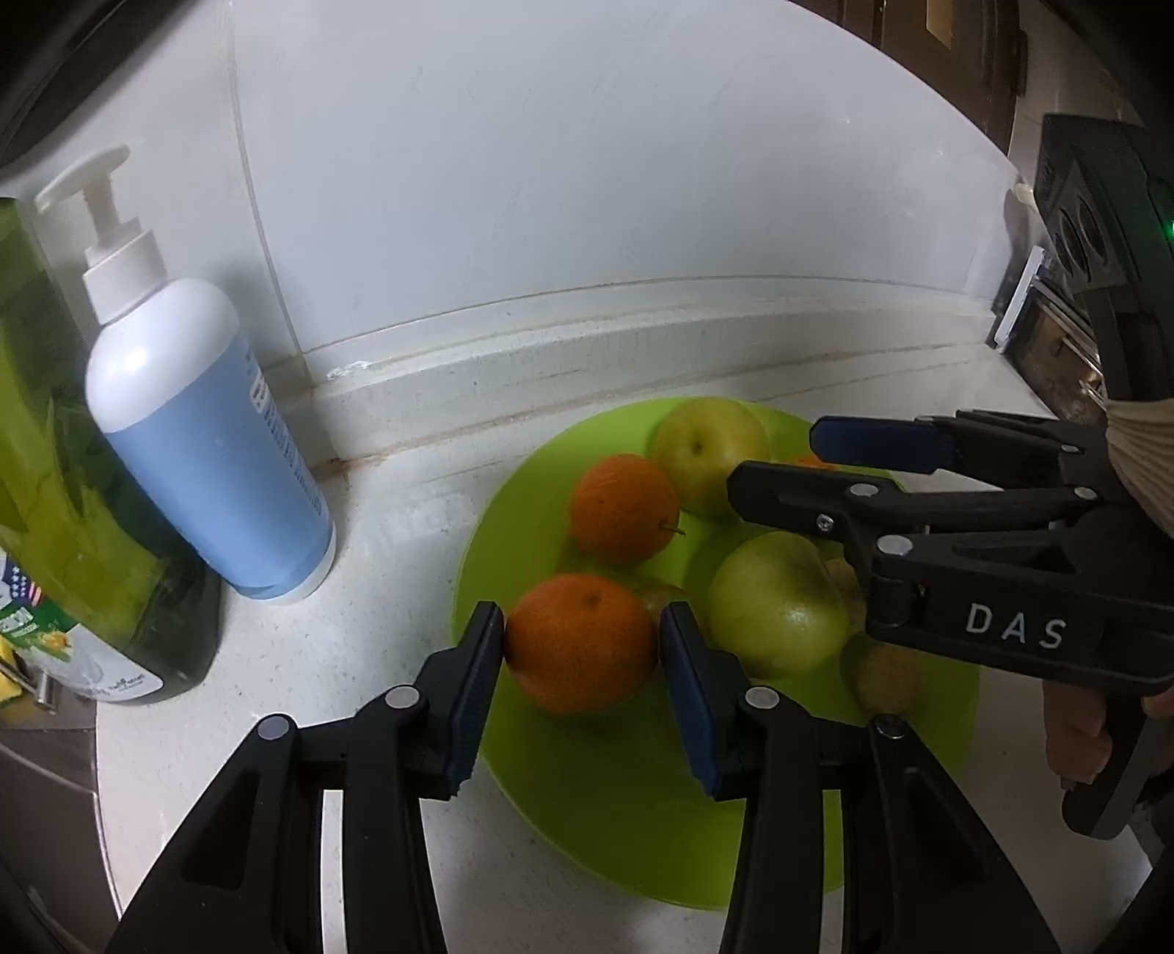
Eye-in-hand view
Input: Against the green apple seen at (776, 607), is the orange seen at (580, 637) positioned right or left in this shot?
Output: Left
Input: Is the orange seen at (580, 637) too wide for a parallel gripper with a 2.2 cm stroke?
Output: Yep
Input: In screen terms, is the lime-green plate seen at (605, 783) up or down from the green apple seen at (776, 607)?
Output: Down
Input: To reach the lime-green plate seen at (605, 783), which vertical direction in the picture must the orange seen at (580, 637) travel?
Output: Down
